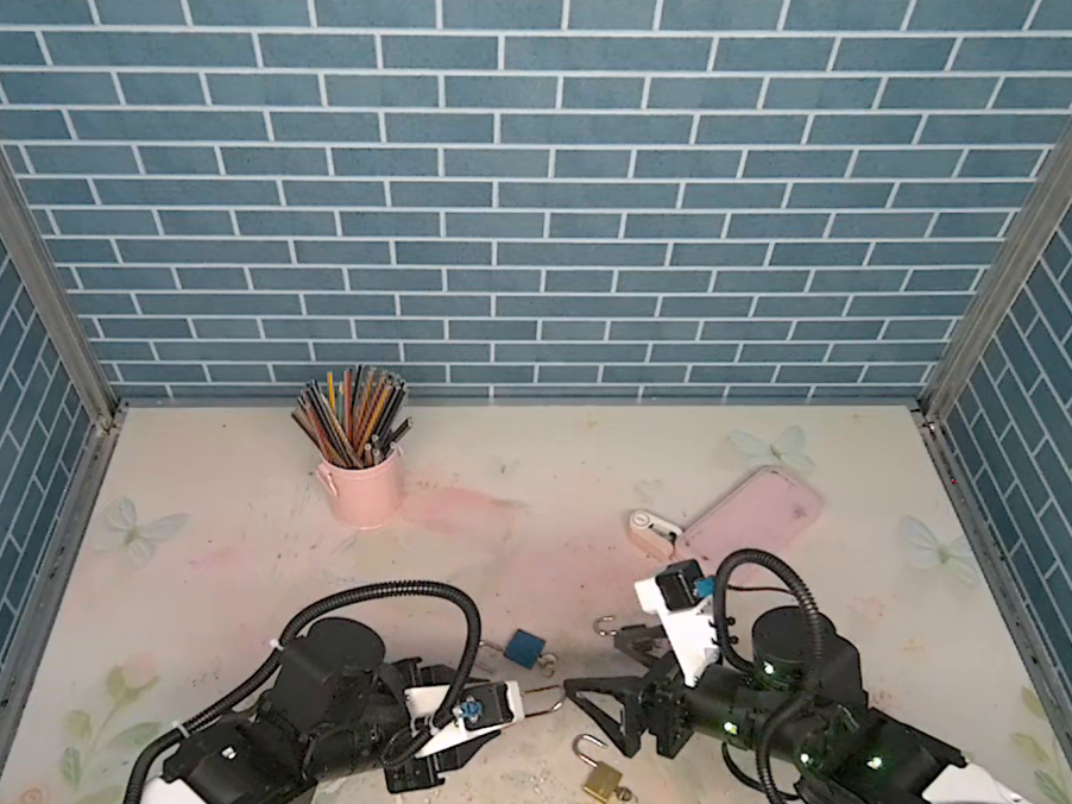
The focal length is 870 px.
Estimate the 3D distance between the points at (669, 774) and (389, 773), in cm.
32.8
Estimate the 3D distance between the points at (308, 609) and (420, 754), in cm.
17.2
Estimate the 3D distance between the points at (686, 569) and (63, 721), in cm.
68.9
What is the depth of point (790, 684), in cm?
60.6
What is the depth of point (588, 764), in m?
0.90
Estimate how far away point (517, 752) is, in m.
0.92
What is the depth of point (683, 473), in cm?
116.0
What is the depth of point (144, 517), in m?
1.11
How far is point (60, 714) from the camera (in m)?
0.94
